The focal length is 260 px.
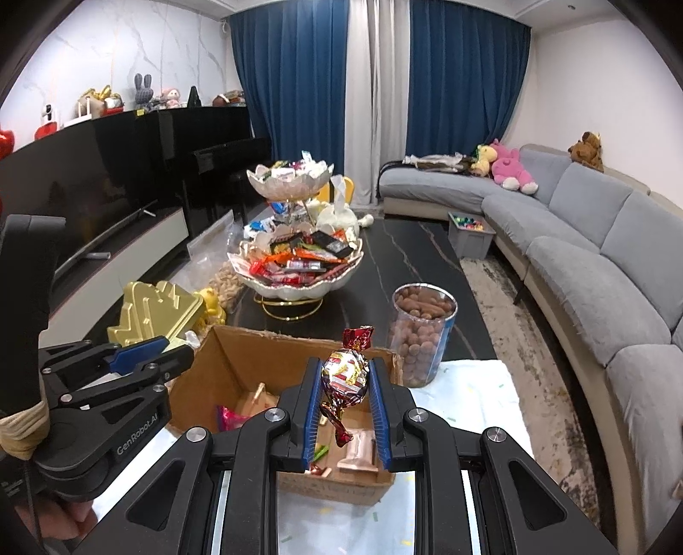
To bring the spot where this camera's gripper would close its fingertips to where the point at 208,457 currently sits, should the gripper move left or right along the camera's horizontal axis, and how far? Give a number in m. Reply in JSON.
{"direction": "left", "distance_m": 0.040}

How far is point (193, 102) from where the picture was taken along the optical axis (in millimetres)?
1361

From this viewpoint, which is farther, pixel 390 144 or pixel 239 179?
pixel 390 144

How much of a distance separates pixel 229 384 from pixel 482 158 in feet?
8.26

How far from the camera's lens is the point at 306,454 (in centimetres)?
6.5

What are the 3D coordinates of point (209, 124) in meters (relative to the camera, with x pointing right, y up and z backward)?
(-1.120, 1.394, -1.617)

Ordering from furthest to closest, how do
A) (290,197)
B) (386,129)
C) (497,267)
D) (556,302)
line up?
(386,129) > (497,267) > (556,302) > (290,197)

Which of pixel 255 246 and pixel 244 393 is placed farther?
pixel 255 246

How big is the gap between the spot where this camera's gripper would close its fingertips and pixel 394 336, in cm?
26.2

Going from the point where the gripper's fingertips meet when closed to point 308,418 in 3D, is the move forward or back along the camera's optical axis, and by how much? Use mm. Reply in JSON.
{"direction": "back", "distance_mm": 52}

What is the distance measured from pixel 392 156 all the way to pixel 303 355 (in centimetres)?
245.7

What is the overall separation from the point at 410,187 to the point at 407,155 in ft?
2.78

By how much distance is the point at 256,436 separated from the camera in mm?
64

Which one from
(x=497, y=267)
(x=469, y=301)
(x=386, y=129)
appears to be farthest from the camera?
(x=386, y=129)

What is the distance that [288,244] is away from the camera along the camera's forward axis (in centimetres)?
58.8

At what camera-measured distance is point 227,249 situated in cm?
58.1

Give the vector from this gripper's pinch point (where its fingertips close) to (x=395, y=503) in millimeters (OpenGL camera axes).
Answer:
(62, -227, -118)

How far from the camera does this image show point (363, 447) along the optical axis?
28.4 centimetres

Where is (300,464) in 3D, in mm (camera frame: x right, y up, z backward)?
(-13, -48, -62)

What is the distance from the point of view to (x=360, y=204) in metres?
2.44

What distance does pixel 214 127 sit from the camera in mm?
1703

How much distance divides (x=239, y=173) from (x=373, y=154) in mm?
1213

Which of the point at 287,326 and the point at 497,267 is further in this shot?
the point at 497,267

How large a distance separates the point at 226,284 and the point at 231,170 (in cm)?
154.7

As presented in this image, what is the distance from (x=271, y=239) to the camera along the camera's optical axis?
0.62 meters

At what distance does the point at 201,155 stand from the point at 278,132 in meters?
1.15

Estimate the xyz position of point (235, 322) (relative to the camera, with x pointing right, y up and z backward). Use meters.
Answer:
(-0.237, -0.062, -0.529)
